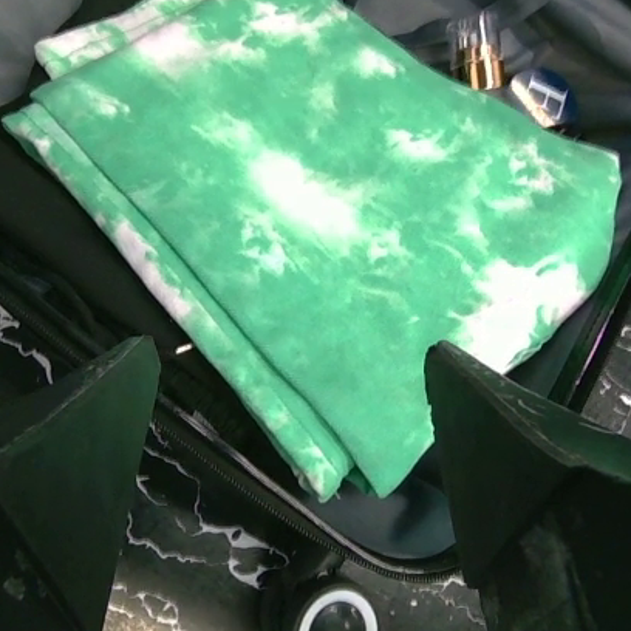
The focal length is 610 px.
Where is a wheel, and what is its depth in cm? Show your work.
Pixel: (330, 610)
Opposite edges: (286, 609), (373, 609)
Span in pixels = 373 − 286 = 87 px
Physical span ≈ 4.7 cm
Distance from the camera = focal length × physical span / span in pixels = 610 × 4.7 / 87 = 33.0 cm
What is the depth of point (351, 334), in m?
0.301
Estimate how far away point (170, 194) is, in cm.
29.9
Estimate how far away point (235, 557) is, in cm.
35.2
